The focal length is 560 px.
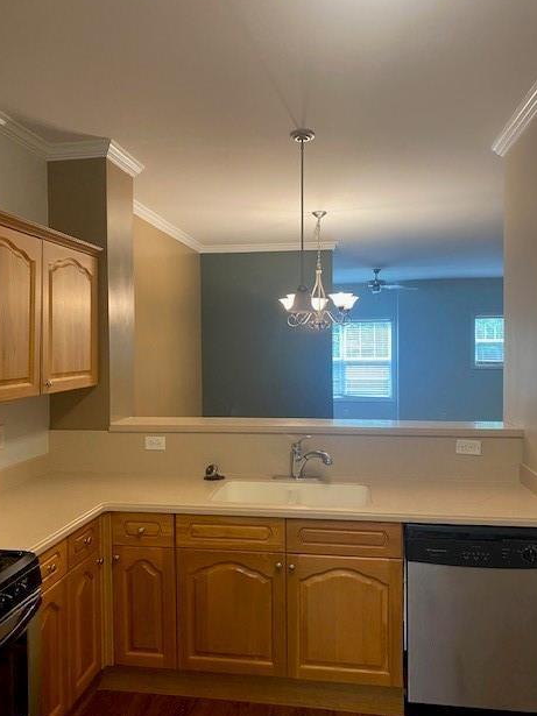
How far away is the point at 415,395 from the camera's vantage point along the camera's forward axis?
364 inches

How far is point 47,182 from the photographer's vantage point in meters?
3.04

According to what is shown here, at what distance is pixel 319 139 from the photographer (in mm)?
2874

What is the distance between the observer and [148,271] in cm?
439

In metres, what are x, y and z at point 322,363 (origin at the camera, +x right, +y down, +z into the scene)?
(0.55, 0.06, 5.78)

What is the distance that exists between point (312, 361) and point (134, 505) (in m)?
3.60

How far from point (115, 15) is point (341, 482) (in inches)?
85.1

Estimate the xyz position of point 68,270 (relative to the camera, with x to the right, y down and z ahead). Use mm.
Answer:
(-945, -412, 2645)

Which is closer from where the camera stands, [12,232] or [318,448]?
[12,232]

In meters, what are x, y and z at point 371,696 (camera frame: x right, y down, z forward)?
(0.43, 1.43, 2.35)

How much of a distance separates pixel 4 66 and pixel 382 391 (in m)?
8.18

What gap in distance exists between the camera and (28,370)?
2.34 metres

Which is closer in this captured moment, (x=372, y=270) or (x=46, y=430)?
(x=46, y=430)

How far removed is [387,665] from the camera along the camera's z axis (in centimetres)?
226

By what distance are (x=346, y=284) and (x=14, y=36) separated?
8.06 meters

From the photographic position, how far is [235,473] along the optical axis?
2957mm

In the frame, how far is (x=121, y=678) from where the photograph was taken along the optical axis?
2.50 metres

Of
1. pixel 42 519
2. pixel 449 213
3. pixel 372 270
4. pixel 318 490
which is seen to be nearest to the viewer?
pixel 42 519

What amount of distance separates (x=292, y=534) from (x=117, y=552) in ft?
2.53

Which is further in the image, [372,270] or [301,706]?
[372,270]

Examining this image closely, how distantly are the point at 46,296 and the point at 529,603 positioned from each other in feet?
7.66

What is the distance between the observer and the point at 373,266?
745 centimetres

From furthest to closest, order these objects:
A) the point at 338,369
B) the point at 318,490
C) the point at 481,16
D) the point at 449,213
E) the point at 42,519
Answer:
the point at 338,369, the point at 449,213, the point at 318,490, the point at 42,519, the point at 481,16
